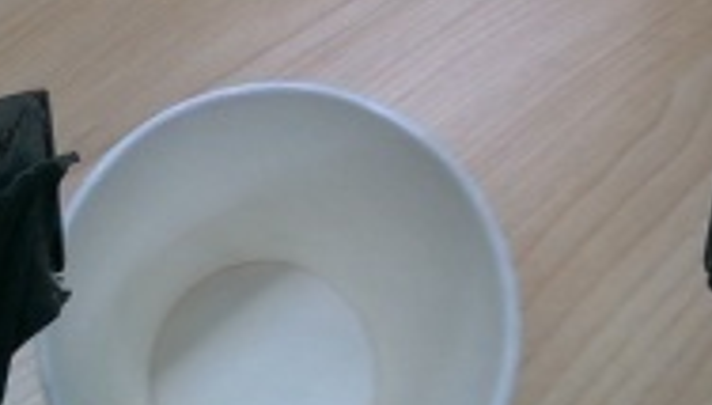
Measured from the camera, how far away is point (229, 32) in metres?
0.228

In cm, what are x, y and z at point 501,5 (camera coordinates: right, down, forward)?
(4.3, -5.9, 24.2)

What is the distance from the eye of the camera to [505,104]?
0.756ft

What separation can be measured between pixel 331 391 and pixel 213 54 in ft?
0.313

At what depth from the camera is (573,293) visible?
214mm

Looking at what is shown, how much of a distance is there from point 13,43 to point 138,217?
10.5cm

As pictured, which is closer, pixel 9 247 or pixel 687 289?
pixel 9 247

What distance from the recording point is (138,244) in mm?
149

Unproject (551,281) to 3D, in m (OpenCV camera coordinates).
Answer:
(0.049, 0.020, 0.215)

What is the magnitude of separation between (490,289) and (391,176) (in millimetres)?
27

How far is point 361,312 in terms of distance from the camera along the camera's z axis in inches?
7.98

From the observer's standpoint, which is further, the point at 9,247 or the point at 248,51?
the point at 248,51

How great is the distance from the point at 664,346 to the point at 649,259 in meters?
0.022

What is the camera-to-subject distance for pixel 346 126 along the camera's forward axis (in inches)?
5.44

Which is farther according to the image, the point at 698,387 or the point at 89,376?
the point at 698,387

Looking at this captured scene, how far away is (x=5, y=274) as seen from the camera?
0.264 ft

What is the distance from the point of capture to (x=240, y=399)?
195 millimetres

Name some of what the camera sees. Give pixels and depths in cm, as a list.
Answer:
- cup (289, 327): 20.2 cm
